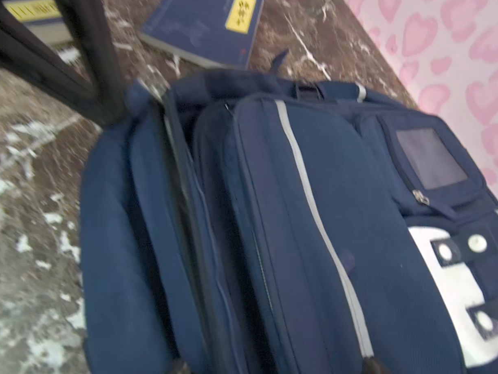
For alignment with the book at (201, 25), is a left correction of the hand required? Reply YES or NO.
YES
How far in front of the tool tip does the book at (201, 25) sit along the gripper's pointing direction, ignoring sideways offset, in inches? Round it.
14 in
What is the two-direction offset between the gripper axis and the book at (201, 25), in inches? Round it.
4 in to the left / 5 in up
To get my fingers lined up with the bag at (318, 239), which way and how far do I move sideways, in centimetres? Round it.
3 cm to the right
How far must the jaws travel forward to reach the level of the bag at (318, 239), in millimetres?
92 mm
